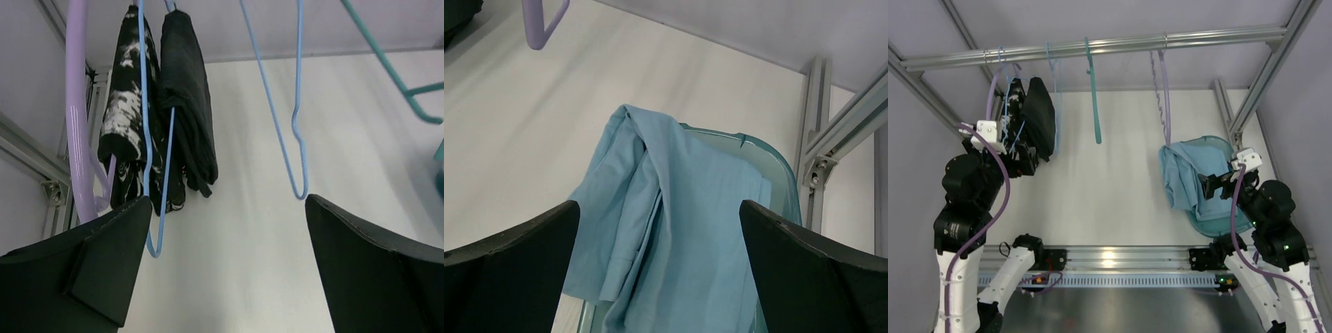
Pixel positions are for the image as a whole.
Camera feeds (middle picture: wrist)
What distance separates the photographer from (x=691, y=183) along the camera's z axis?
1.199ft

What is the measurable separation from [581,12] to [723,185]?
22.40 inches

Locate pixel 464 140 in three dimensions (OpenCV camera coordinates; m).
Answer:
(-0.340, -0.048, 0.454)

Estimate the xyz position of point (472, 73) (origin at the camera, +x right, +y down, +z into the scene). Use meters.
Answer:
(-0.379, -0.188, 0.527)

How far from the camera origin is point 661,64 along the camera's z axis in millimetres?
598

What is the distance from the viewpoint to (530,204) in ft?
1.358

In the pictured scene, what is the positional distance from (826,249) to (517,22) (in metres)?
0.752

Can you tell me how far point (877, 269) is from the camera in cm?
5.9

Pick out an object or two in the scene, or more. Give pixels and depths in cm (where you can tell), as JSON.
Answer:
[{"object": "lavender hanger", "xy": [542, 21]}, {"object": "light-blue cloth", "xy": [666, 222], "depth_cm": 29.0}, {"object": "teal tray", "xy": [776, 163], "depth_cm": 40.7}]

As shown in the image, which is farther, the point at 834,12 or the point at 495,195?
the point at 834,12

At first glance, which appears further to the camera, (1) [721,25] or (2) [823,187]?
(1) [721,25]

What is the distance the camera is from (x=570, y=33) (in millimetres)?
617

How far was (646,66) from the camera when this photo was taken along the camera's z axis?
1.936 feet

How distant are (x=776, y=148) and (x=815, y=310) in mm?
481

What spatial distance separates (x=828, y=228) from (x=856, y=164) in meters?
0.166

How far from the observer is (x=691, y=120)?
529mm

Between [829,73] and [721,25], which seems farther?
[721,25]

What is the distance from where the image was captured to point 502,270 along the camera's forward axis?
7.8 cm
